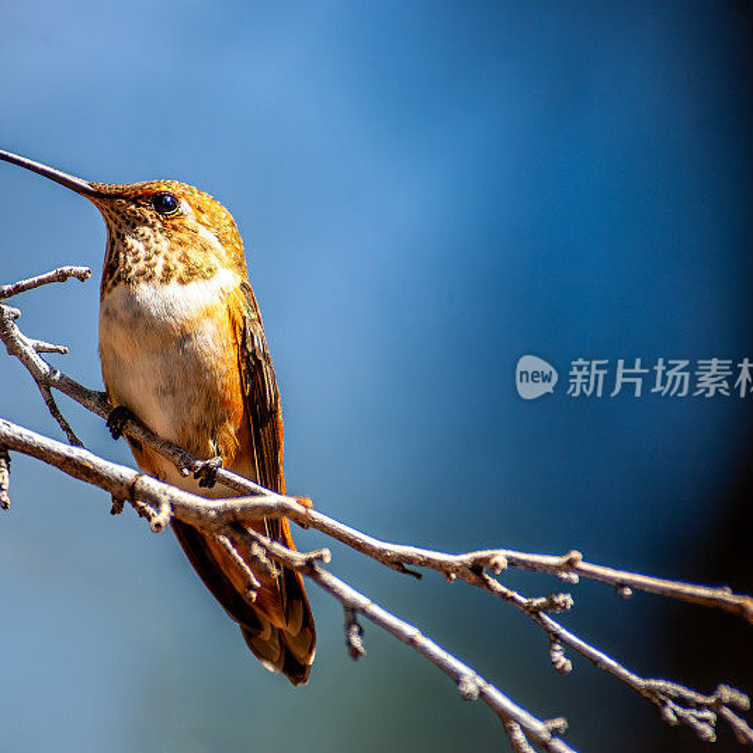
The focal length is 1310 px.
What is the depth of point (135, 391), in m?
0.165
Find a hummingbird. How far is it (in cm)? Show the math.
Position in the image: (194, 382)
Edge pixels: (131, 184), (295, 682)
Apparent size = √((295 − 131)² + (682 − 184)²) = 524 px
True size ≈ 6.7 cm
Depth = focal length × true size ÷ apparent size = 1310 × 6.7 ÷ 524 = 16.8 cm
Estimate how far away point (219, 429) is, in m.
0.168
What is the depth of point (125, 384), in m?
0.165
